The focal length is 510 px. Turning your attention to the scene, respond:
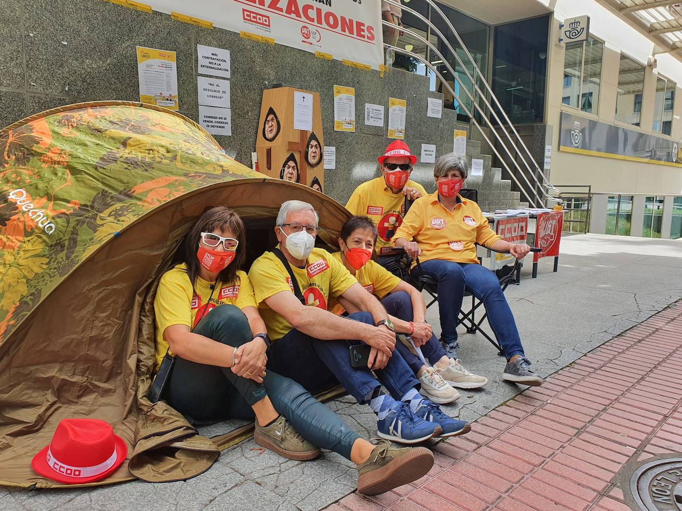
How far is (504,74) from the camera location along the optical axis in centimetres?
1268

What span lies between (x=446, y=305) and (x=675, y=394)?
4.90ft

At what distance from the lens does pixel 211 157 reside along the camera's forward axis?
9.09 ft

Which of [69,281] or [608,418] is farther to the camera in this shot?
[608,418]

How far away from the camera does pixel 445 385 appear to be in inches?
114

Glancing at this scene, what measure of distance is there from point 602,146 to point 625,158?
195 centimetres

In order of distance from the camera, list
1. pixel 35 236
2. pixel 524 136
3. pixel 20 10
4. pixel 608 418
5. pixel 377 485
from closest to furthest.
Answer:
pixel 377 485 < pixel 35 236 < pixel 608 418 < pixel 20 10 < pixel 524 136

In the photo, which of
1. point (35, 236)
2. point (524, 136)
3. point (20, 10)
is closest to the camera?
point (35, 236)

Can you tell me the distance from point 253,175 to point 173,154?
1.44 ft

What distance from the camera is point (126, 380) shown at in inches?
93.5

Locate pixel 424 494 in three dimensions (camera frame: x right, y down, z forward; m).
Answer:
(0.34, 0.97, 2.06)

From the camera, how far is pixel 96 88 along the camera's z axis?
374 centimetres

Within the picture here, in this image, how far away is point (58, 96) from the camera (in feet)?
11.6

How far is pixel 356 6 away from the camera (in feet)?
18.5

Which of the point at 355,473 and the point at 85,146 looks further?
the point at 85,146

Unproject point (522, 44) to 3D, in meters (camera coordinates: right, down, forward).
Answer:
(4.48, -5.24, 12.60)

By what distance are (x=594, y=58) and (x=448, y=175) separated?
12844 mm

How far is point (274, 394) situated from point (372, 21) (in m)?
4.97

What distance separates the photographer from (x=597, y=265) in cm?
794

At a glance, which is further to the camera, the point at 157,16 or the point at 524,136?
the point at 524,136

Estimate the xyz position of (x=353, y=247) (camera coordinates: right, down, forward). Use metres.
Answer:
(0.07, -0.05, 3.04)

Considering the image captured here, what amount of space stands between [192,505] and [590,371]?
9.13 ft

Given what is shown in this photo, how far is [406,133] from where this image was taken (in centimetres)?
669
